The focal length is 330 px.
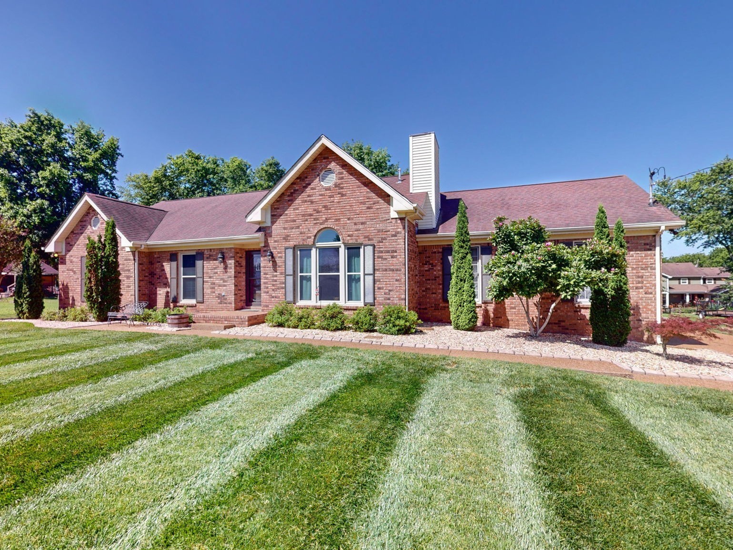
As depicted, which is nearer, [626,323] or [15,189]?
[626,323]

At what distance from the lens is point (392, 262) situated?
1091 cm

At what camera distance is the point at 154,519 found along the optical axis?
7.80ft

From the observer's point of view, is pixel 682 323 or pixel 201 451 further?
pixel 682 323

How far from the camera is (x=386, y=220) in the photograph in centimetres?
1096

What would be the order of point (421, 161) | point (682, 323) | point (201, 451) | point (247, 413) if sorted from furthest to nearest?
point (421, 161), point (682, 323), point (247, 413), point (201, 451)

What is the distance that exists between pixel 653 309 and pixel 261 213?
43.1 ft

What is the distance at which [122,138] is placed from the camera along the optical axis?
29.3m

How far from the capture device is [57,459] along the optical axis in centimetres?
305

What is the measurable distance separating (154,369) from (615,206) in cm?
1438

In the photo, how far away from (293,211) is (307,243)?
4.26 feet

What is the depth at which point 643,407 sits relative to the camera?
500 cm

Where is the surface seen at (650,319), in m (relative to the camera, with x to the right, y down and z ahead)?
(8.61, 1.34, 10.56)

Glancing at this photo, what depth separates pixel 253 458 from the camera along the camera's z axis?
323 centimetres

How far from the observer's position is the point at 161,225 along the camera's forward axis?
15.9 metres

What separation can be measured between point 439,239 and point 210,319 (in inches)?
341

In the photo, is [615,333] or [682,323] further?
[615,333]

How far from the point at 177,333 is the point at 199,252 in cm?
454

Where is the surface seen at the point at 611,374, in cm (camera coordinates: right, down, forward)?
(476, 194, 674)

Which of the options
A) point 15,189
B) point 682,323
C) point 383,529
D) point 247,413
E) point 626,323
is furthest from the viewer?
point 15,189

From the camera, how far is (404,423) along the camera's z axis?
417cm

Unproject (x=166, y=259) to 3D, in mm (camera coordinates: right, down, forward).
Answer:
(-8846, -680, 14066)

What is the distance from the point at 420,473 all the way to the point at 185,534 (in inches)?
78.2
